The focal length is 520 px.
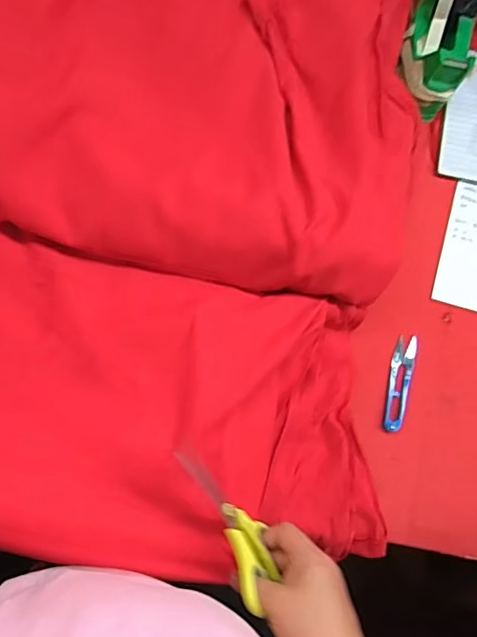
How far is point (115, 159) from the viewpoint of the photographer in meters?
0.48

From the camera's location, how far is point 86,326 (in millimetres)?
484

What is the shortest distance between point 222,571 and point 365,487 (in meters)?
0.19

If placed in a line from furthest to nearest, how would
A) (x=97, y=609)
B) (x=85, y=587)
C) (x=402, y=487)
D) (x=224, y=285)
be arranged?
(x=402, y=487)
(x=224, y=285)
(x=85, y=587)
(x=97, y=609)

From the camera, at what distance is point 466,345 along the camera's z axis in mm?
618

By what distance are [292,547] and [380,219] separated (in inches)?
12.18

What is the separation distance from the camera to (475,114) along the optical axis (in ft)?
2.15

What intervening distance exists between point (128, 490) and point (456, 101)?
1.774 feet

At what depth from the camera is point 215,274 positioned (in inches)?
19.82

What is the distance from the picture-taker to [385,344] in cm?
60.6

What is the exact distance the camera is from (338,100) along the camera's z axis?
21.17 inches

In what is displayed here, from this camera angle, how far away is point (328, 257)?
0.50m

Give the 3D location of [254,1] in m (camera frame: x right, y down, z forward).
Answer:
(0.007, -0.282, 0.554)

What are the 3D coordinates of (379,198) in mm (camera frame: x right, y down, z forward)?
(124, -102, 530)

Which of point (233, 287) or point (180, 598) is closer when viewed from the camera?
point (180, 598)

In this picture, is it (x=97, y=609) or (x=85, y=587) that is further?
(x=85, y=587)

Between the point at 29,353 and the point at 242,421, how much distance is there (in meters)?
0.21

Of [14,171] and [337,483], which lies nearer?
[14,171]

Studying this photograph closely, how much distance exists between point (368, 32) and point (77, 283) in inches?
13.81

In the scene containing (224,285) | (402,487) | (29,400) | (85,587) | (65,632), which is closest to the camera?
(65,632)

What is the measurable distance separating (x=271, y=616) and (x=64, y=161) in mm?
432

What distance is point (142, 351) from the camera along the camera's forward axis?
1.588ft

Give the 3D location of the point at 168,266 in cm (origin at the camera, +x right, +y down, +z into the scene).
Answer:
(-6.8, -4.5, 49.8)
